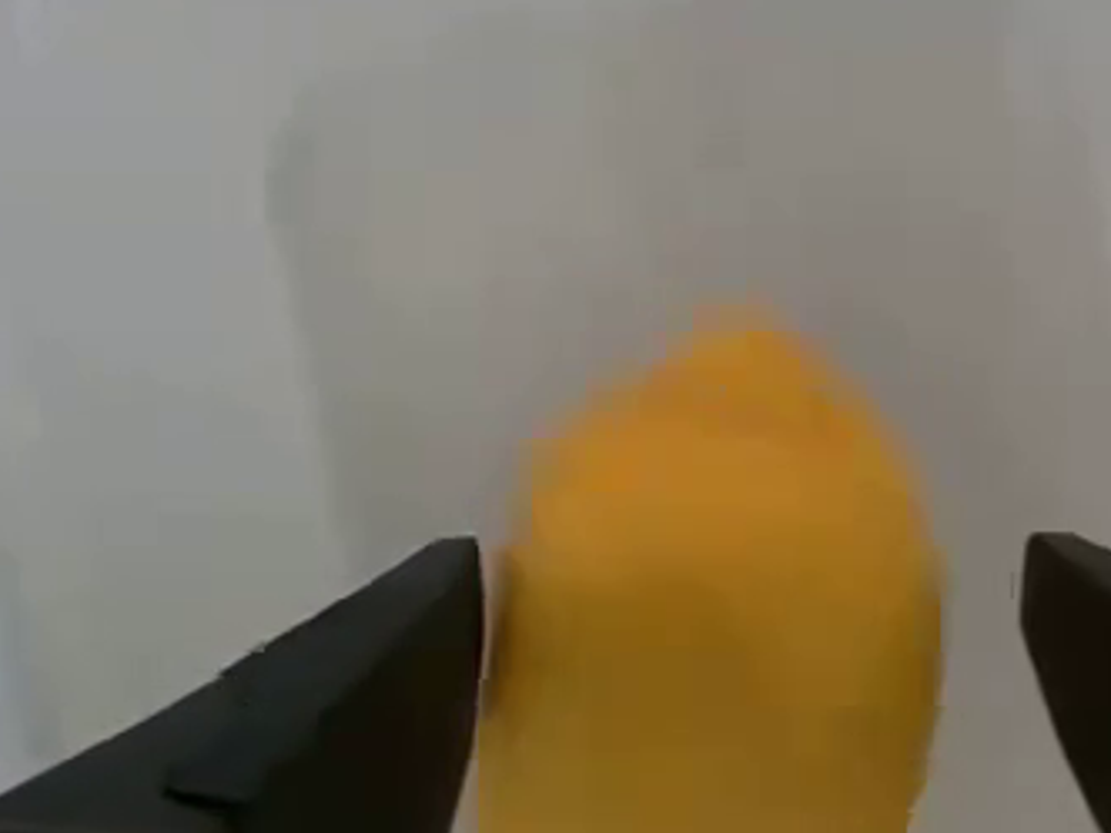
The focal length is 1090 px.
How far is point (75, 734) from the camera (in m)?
0.145
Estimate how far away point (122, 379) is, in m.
0.143
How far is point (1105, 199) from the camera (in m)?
0.152
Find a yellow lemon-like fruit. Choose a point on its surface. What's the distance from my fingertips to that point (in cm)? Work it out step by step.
Where the fingertips would meet: at (749, 598), depth ≈ 11.0 cm
Yellow lemon-like fruit: at (711, 700), depth ≈ 10.0 cm
Forward = object depth - fingertip depth = 10.0 - 11.0 = -1.0 cm
Right of the fingertips ≈ -0.4 cm
Down from the fingertips ≈ 0.8 cm
Total distance = sqrt(forward^2 + right^2 + down^2) = sqrt((-1.0)^2 + (-0.4)^2 + 0.8^2) = 1.3 cm
